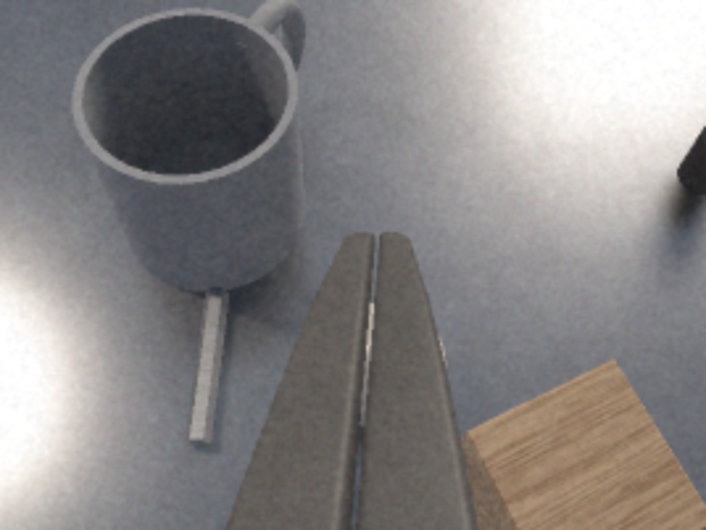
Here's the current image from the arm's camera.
Q: Approach-axis distance from fingertips to the mug at column 196, row 122, please. Report lengths in inches.
A: 6.3 in
Q: The cube at column 578, row 494 or the driver bit at column 206, row 367 — which is the hand nearer to?
A: The cube
Q: What about point column 98, row 193, within 3.4 in of the jaw tips?
A: No
Q: Tell me which way, left or right, the TCP should go for the mug at column 196, row 122.
A: Left
